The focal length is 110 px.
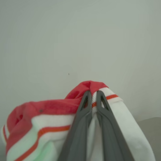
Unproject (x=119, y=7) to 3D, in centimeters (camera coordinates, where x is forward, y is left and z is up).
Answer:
(42.4, -15.9, 29.8)

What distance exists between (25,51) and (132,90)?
1.958 feet

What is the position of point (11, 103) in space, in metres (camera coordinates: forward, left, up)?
(0.439, 0.262, -0.086)

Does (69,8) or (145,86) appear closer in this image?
(69,8)

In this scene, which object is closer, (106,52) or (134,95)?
(106,52)

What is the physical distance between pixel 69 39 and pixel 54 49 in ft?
0.224

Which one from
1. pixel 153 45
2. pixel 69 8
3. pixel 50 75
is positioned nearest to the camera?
pixel 69 8

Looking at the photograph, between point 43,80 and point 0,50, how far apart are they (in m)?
0.168

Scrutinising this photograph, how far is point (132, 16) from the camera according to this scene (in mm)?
460

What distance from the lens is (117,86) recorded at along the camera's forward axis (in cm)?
60.0

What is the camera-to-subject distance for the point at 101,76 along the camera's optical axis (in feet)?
1.752

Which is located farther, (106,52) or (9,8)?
(106,52)

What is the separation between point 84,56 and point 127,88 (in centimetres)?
35.0

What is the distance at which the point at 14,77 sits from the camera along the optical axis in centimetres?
40.8

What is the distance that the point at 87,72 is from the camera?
49.9 cm

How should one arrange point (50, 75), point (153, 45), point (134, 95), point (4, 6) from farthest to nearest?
point (134, 95) → point (153, 45) → point (50, 75) → point (4, 6)

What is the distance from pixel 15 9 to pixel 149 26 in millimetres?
579

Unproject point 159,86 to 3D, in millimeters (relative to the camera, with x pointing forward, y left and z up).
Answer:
(752, -579, -45)

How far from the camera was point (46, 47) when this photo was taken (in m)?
0.403

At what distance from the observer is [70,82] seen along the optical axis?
487mm

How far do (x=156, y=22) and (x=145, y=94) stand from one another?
0.453m

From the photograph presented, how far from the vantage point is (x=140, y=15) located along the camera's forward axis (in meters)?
0.473

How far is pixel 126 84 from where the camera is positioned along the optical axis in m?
0.618
